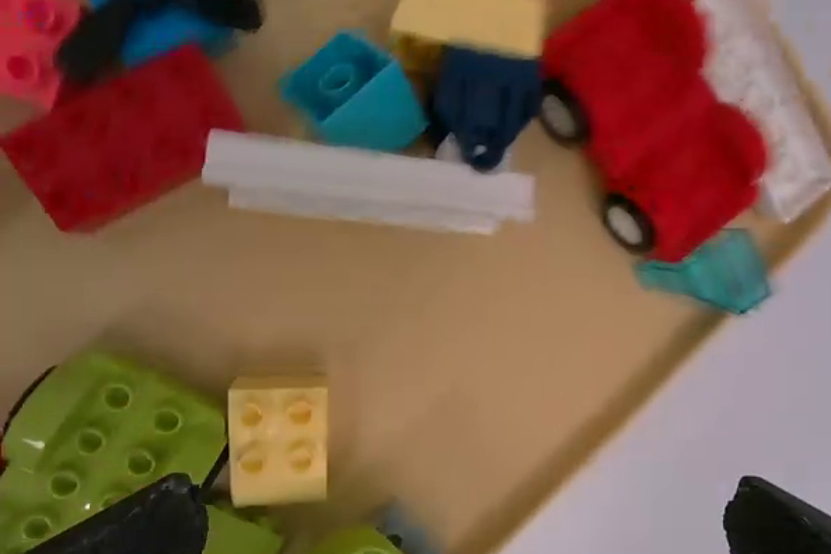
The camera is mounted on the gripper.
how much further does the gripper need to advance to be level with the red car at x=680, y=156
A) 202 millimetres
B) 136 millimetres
B
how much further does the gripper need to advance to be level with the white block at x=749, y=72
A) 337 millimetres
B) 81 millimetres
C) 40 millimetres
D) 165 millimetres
D
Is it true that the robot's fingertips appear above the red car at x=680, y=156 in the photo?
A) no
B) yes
A
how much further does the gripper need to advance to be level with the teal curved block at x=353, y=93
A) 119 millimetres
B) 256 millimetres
A
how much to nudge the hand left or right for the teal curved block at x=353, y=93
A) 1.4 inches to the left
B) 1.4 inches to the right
A
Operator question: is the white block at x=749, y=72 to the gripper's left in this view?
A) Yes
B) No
B
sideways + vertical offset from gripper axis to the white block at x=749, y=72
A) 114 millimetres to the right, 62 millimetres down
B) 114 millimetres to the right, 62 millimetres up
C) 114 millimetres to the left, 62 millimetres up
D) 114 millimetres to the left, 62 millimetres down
B
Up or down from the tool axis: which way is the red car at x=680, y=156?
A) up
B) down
A
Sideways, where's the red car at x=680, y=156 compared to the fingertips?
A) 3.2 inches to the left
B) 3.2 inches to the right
B
